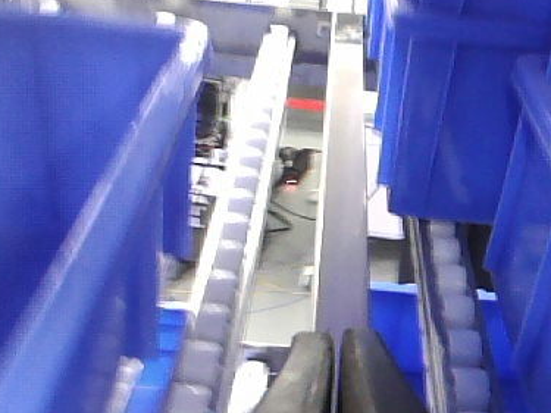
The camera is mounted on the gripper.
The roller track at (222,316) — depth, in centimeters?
50.0 cm
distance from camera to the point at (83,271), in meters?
0.265 m
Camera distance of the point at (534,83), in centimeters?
42.9 cm
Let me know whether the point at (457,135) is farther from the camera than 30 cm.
yep
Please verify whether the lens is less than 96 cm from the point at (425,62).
yep
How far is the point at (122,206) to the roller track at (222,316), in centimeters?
21.6 cm
